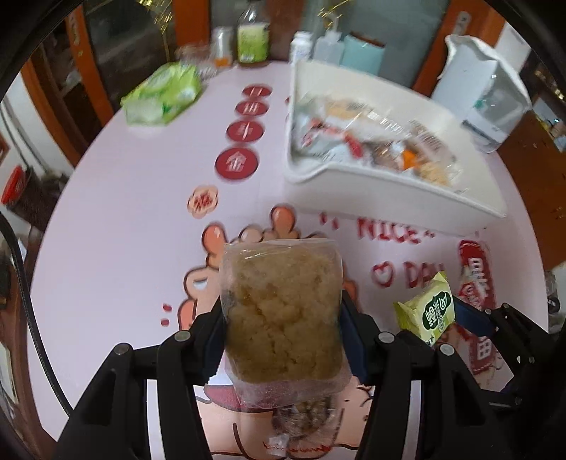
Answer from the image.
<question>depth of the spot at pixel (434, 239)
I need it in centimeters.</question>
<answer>24.1</answer>
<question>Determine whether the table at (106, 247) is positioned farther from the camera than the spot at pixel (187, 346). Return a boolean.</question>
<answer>True</answer>
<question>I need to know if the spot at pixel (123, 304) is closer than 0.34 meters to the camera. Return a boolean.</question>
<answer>True</answer>
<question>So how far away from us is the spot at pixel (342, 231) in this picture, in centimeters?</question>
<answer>23.0</answer>
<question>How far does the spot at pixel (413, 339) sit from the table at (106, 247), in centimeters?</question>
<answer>28.8</answer>
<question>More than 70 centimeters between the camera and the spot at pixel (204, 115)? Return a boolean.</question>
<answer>False</answer>
